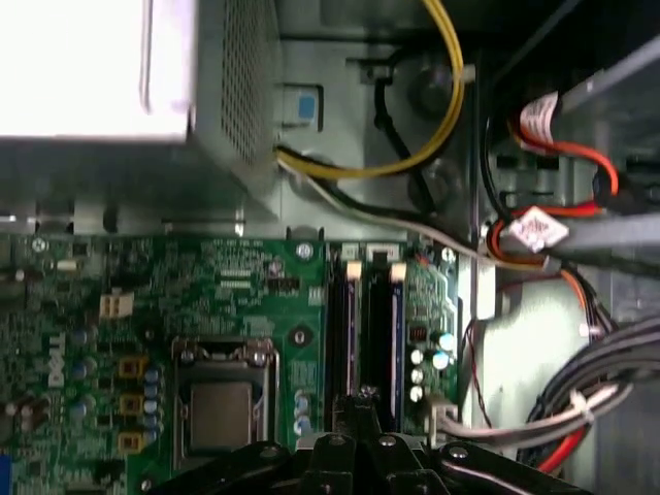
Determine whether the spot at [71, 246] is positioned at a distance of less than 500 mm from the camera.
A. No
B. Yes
B
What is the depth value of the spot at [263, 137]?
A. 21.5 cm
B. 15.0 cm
B
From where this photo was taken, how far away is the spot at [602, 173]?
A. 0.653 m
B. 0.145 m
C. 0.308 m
B
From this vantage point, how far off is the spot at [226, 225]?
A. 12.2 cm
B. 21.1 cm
B
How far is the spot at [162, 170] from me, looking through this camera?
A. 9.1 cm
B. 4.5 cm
A
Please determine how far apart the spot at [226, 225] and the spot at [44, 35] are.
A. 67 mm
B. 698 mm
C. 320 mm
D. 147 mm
D
